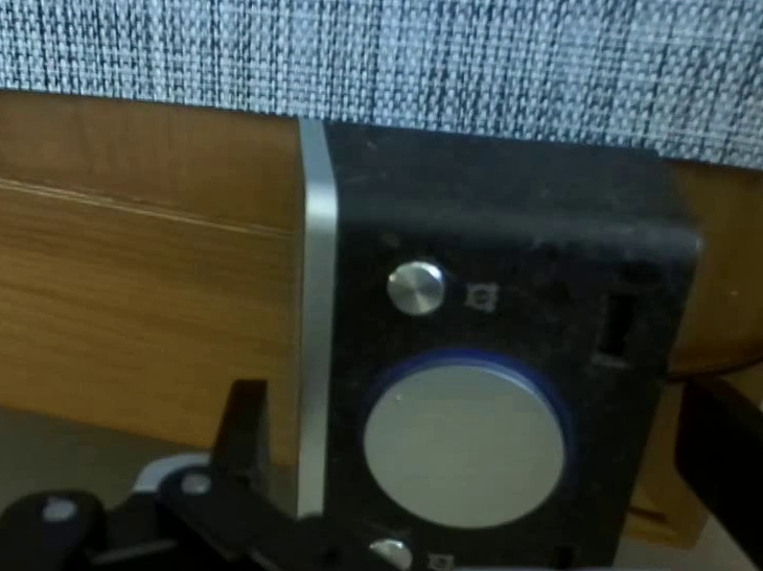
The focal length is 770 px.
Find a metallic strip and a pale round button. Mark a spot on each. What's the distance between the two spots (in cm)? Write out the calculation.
Metallic strip: at (321, 187), depth ≈ 13.6 cm
Pale round button: at (465, 435), depth ≈ 14.4 cm
Gap across the image ≈ 5.3 cm
Depth gap = 14.4 − 13.6 = 0.8 cm
Straight-line distance = √(gap across the image² + depth gap²) = √(5.3² + 0.8²) = 5.4 cm
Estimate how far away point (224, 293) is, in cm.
22.1
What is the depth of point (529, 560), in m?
0.16
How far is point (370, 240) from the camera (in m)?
0.13
